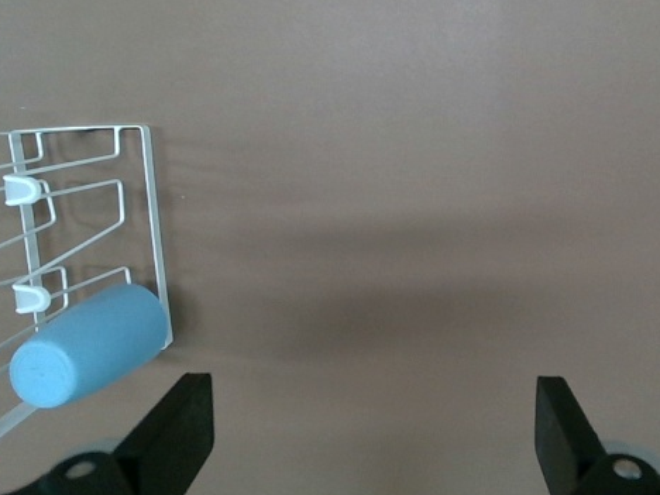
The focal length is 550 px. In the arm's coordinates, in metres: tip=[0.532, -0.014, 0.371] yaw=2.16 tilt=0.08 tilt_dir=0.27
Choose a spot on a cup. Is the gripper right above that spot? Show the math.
Cup: pixel (90, 343)
Going straight down, the gripper lands at: (410, 180)
Gap right in the picture: about -0.249 m
Gap up in the picture: about -0.104 m
Picture right, in the arm's axes = (cos(yaw), sin(yaw)) = (cos(2.16), sin(2.16)) = (-0.556, 0.831)
Picture up, in the arm's axes = (-sin(yaw), cos(yaw)) = (-0.831, -0.556)
Move = gap right * picture right + gap up * picture up = -0.249 * (-0.556, 0.831) + (-0.104) * (-0.831, -0.556) = (0.225, -0.149) m
Target = tip + move = (0.532, -0.014) + (0.225, -0.149) = (0.757, -0.163) m
Distance to move = sqrt(0.225^2 + (-0.149)^2) = 0.270 m
Lined up (within 0.02 m)? 0.270 >= 0.02, so no
